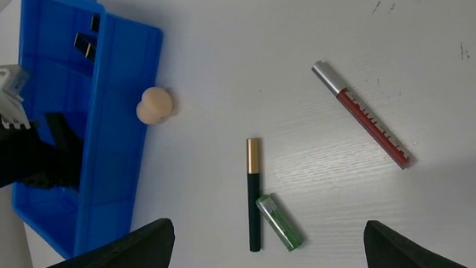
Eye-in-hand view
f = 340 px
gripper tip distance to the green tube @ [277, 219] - 215 millimeters
